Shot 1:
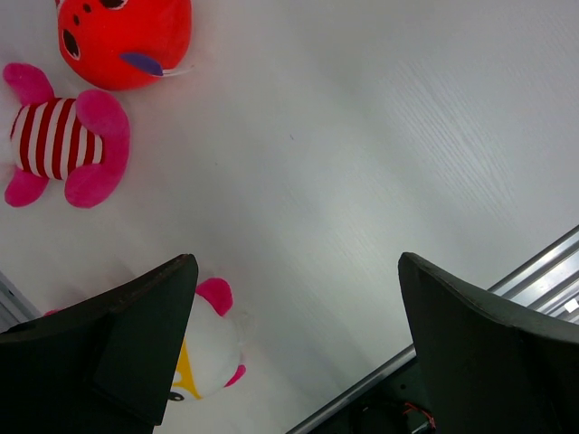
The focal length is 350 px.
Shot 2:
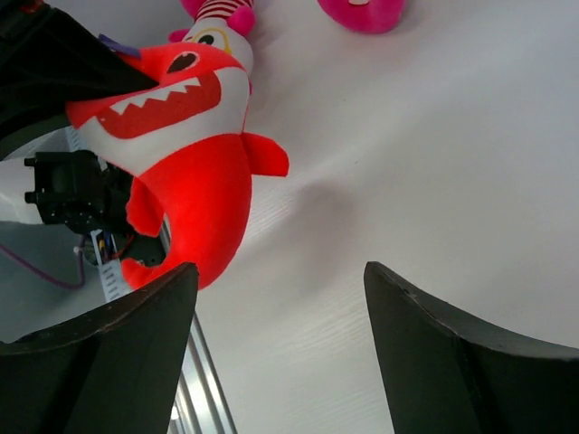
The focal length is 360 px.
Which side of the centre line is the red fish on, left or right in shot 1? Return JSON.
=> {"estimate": "left"}
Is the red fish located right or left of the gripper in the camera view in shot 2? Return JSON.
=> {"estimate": "left"}
